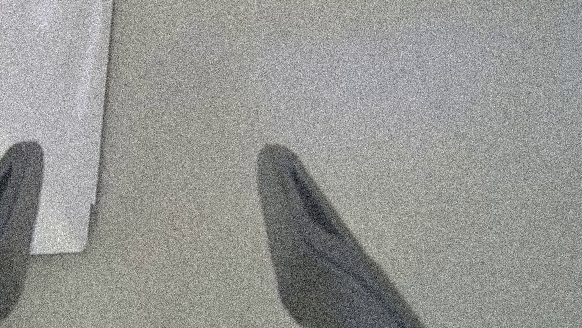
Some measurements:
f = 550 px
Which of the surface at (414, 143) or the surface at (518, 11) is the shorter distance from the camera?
surface at (414, 143)
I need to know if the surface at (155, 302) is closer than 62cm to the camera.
yes
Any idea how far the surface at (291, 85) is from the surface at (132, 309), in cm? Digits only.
22.8
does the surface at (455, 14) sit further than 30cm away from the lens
yes
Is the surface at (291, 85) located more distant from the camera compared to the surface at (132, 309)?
yes
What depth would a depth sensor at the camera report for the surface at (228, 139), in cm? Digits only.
45.8
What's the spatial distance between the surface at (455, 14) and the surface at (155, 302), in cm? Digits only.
35.9
